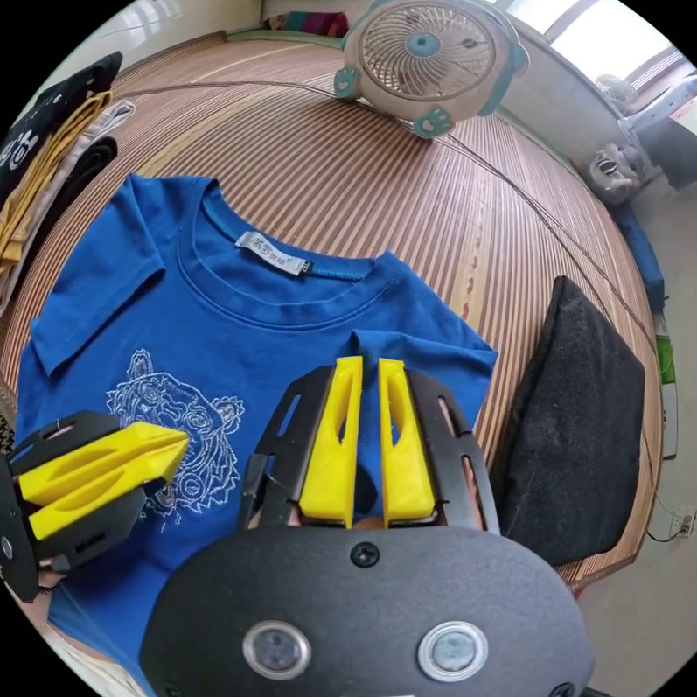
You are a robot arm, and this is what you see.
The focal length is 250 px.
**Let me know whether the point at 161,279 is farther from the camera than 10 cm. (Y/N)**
Y

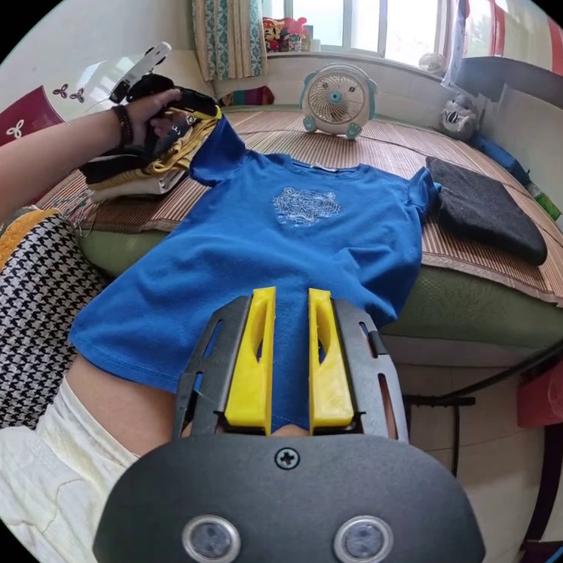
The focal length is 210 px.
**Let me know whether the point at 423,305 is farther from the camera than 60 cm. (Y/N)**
N

